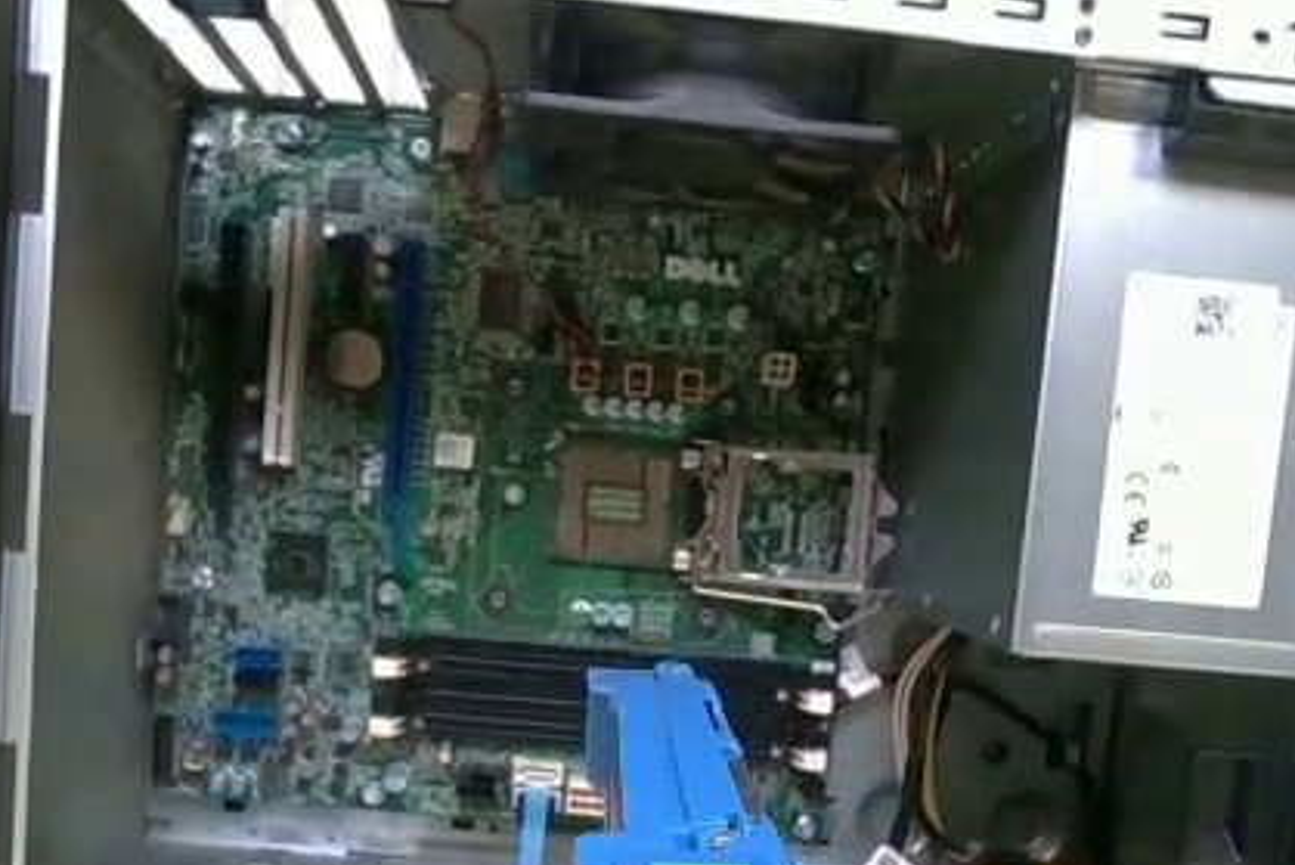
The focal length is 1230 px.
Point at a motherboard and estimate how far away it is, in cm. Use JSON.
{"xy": [512, 435], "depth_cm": 43.3}
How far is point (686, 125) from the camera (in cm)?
29.1
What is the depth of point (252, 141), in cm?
42.1
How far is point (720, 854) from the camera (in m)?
0.154
